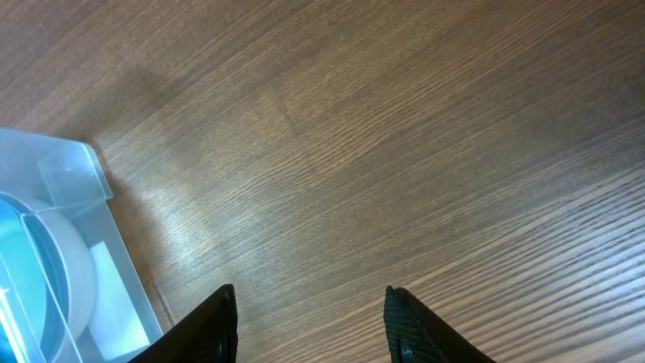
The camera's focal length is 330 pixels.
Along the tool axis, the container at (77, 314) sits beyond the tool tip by 0.154 m.
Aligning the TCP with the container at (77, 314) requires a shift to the left.
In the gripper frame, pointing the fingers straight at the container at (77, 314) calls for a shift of 0.231 m to the left and 0.172 m down.
